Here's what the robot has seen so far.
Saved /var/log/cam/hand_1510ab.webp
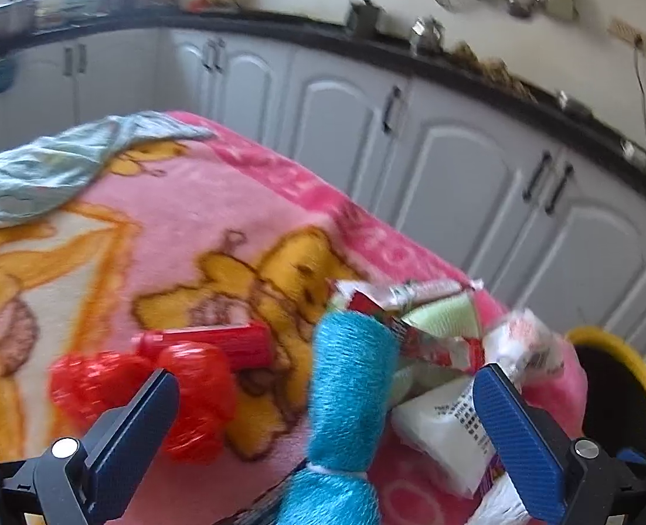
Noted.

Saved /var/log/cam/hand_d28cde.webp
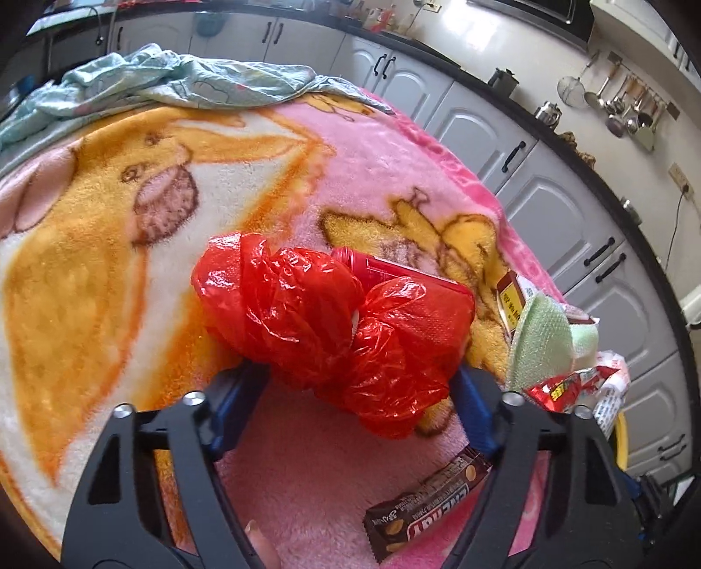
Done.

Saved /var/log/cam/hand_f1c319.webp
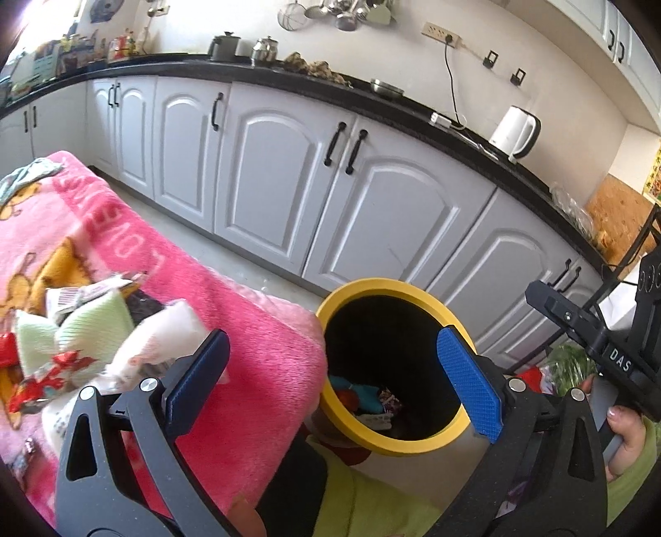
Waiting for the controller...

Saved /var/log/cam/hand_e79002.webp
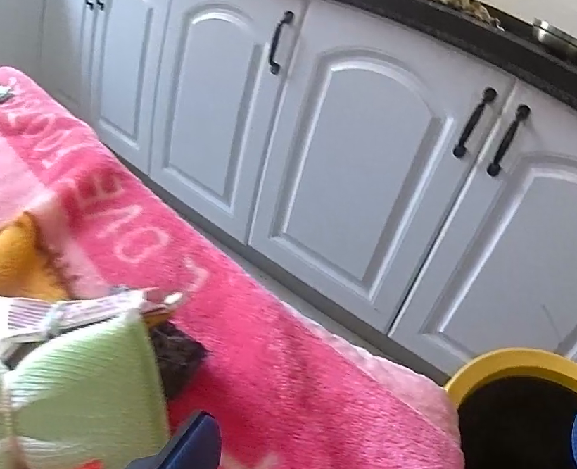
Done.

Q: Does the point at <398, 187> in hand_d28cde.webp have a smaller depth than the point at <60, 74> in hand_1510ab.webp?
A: yes
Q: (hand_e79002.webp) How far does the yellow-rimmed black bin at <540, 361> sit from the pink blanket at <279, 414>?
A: 0.285 meters
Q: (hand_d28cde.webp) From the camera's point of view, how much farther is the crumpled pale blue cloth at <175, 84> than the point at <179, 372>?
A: 0.115 meters
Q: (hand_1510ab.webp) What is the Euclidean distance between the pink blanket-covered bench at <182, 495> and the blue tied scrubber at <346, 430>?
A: 0.104 meters
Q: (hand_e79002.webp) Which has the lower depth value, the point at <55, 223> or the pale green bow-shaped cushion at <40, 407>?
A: the pale green bow-shaped cushion at <40, 407>
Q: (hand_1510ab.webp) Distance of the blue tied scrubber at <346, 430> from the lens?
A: 0.157 meters
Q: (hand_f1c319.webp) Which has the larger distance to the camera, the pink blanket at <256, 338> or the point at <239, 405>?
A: the pink blanket at <256, 338>
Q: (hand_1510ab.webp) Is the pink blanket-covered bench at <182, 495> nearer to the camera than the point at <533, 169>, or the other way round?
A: the pink blanket-covered bench at <182, 495>
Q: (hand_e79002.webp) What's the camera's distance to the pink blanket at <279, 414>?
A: 0.210 meters
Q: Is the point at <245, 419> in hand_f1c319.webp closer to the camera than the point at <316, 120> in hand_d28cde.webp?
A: yes
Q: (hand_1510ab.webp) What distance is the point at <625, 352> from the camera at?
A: 0.417 meters
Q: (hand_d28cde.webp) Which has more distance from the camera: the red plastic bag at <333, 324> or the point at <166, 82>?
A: the point at <166, 82>
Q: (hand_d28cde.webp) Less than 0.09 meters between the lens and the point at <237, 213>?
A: no
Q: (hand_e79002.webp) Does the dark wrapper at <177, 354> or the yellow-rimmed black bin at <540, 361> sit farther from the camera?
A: the yellow-rimmed black bin
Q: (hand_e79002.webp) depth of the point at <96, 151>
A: 0.371 meters
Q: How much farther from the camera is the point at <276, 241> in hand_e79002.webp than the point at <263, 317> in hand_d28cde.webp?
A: 0.915 meters
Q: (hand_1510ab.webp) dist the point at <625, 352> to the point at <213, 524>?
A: 0.611 meters
